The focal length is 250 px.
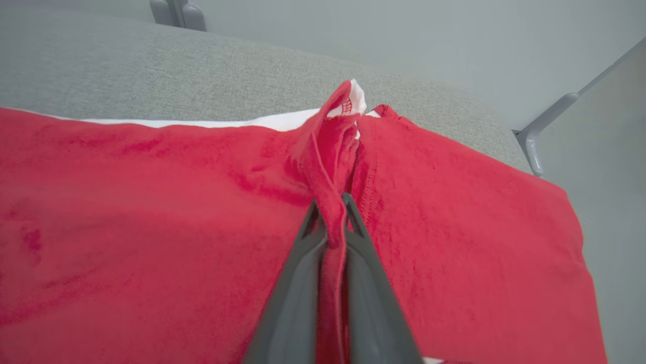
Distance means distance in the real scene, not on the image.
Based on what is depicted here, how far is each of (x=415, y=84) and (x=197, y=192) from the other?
281mm

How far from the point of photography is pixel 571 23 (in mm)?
472

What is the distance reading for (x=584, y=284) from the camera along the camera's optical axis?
165 millimetres

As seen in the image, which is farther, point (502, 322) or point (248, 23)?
point (248, 23)

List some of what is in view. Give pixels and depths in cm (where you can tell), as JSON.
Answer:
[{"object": "garment", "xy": [151, 213]}, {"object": "grey bracket", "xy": [530, 136], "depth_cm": 72.8}]

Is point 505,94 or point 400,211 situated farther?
point 505,94

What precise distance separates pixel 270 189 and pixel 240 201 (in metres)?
0.02

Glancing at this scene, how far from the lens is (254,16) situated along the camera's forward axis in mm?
508

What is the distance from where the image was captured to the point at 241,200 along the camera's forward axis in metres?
0.13

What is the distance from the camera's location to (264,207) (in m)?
0.13

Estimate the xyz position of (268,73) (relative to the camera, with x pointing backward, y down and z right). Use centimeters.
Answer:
(-24.2, -10.4, -5.3)

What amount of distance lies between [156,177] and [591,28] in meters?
0.79

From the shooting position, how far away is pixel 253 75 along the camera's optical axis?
0.23 meters

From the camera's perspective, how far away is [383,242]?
149 mm

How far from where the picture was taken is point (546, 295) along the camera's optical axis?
0.15 meters

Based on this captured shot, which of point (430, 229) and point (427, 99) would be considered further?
point (427, 99)

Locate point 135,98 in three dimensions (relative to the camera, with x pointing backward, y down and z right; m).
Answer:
(-0.190, -0.064, -0.146)

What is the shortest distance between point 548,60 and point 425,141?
605mm
